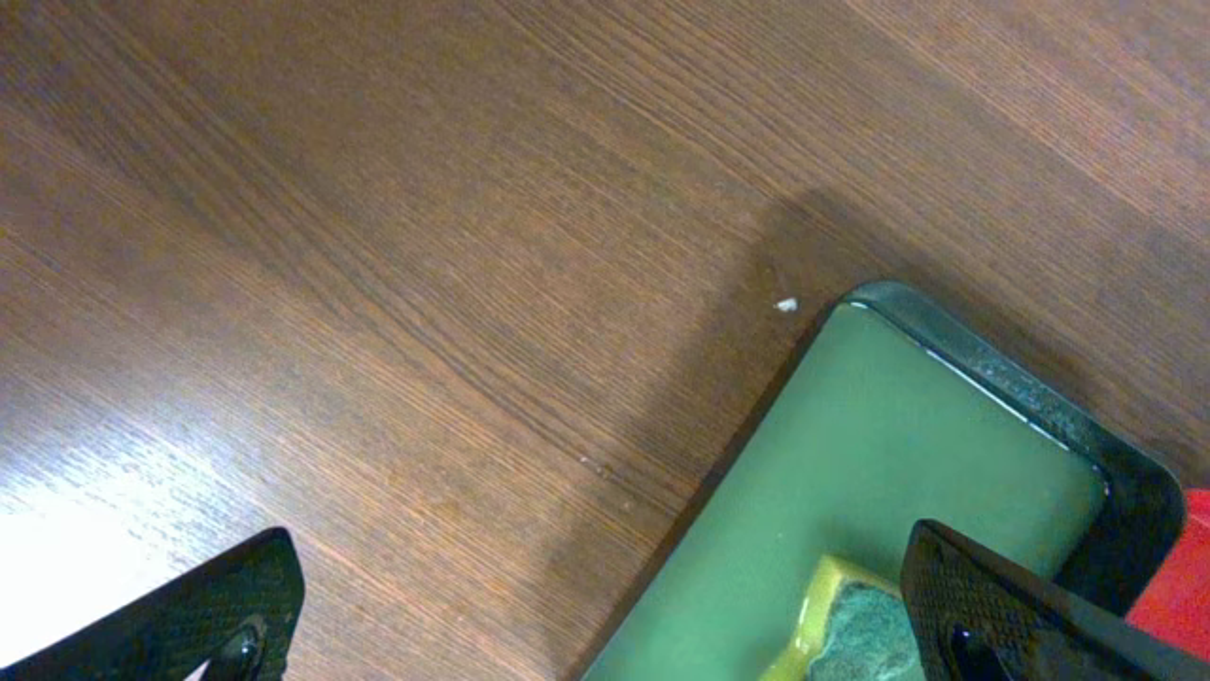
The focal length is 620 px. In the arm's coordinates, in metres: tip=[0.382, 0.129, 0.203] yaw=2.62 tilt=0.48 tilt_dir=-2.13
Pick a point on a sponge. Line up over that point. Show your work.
Sponge: at (851, 642)
Spot straight below the gripper: (595, 420)
Gap right in the image ≈ 0.120 m
Gap up in the image ≈ -0.099 m
Image right, in the arm's axes = (cos(yaw), sin(yaw)) = (cos(2.62), sin(2.62)) = (-0.867, 0.498)
Image up, in the arm's axes = (-sin(yaw), cos(yaw)) = (-0.498, -0.867)
Move = gap right · image right + gap up · image up = 0.120 · (-0.867, 0.498) + (-0.099) · (-0.498, -0.867) = (-0.055, 0.146) m
Goal = tip + move = (0.382, 0.129) + (-0.055, 0.146) = (0.327, 0.275) m
Distance to move = √((-0.055)² + 0.146²) = 0.156 m
Already lined up (within 0.02 m)? 0.156 ≥ 0.02, so no
